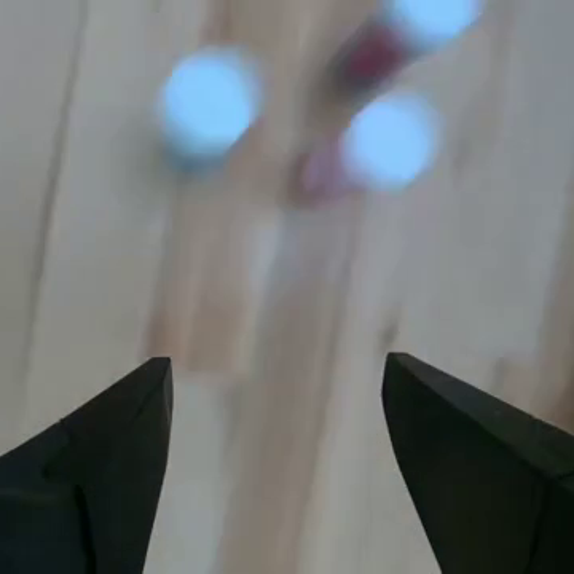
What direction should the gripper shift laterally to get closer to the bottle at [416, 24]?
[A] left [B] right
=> [B]
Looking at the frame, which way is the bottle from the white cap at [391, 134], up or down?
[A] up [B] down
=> [A]
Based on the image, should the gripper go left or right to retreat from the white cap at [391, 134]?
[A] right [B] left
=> [B]
